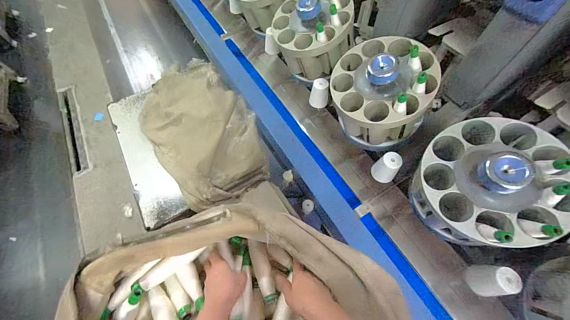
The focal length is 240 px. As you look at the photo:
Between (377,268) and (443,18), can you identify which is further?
(443,18)

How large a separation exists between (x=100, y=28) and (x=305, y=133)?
1.797m

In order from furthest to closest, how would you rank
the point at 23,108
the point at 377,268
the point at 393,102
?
the point at 23,108 > the point at 393,102 > the point at 377,268

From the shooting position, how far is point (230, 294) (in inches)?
15.79

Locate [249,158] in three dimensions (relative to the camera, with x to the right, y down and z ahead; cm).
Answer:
(-11.2, -0.6, 75.0)

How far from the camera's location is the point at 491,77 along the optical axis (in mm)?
577

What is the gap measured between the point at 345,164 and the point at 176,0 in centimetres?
167.0

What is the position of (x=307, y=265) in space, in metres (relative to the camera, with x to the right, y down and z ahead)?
(0.042, 0.196, 0.445)

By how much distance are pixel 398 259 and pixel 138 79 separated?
73.76 inches

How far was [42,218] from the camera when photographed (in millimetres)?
1212

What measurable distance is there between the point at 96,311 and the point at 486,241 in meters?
0.682

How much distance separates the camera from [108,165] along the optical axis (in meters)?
1.392

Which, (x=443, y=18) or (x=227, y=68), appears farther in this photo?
(x=227, y=68)

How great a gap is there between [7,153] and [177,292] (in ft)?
5.295

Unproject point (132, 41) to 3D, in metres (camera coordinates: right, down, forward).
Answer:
(-1.152, -0.900, 1.811)

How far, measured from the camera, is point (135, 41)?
181.6cm

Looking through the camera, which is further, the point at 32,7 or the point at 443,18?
the point at 32,7

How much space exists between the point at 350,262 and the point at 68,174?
1.626m

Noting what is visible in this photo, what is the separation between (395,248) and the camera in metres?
1.021

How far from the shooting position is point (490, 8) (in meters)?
0.536

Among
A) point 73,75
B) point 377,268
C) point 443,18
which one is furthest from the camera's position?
point 73,75

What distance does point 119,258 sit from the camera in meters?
0.428

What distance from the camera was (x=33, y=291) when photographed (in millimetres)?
1109
